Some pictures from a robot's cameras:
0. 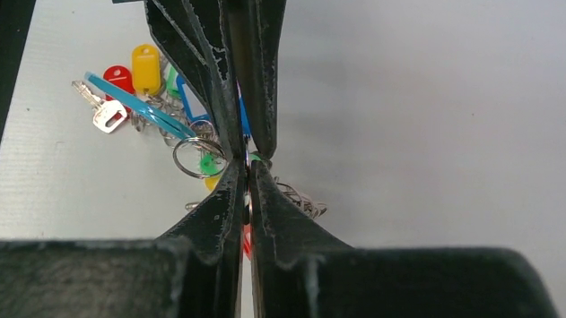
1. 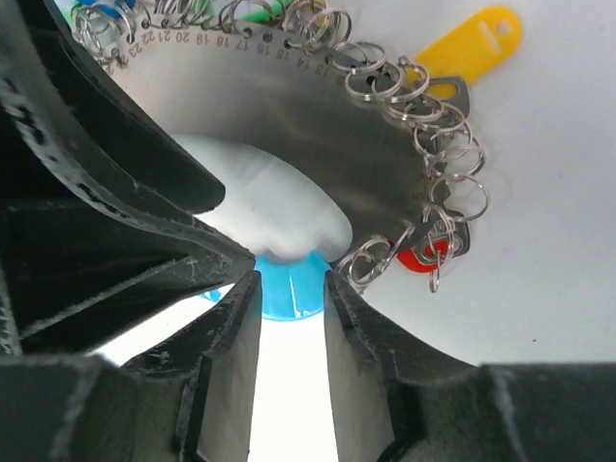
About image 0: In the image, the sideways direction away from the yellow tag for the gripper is right.
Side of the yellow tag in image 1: right.
